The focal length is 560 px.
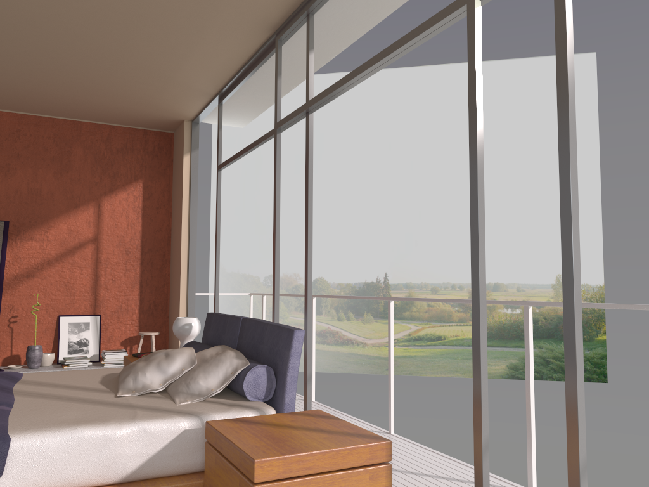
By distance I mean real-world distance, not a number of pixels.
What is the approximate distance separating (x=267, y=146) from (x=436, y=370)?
1178 cm

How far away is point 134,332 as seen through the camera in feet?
22.6

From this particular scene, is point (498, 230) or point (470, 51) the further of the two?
point (498, 230)

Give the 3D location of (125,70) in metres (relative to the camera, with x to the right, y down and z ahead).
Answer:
(-1.85, -1.61, 5.23)

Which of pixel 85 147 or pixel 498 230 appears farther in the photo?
pixel 498 230

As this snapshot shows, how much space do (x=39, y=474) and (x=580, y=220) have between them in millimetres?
22272

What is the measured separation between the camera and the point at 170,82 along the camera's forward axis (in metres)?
5.54

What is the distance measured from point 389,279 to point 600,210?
27.8 ft

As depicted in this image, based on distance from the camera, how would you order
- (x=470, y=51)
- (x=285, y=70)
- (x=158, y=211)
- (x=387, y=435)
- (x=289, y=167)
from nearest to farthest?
1. (x=470, y=51)
2. (x=387, y=435)
3. (x=285, y=70)
4. (x=158, y=211)
5. (x=289, y=167)

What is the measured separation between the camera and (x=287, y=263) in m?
24.0

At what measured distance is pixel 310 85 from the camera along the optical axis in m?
3.94

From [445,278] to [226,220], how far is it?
974cm

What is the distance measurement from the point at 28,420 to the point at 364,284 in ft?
68.7

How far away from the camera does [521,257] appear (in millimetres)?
21923

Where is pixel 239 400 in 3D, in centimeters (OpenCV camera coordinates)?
(-44, 81, 290)

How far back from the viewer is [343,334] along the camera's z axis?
2320 cm

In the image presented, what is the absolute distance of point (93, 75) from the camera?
536 centimetres

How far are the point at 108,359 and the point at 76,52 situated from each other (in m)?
3.25

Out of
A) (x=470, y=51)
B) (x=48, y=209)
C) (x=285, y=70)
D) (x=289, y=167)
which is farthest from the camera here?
(x=289, y=167)

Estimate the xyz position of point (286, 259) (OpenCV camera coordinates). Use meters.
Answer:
(-1.61, 0.69, 23.98)

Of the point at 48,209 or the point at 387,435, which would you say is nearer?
the point at 387,435

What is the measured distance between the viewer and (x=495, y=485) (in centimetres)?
309

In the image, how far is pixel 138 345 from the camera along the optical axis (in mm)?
6900
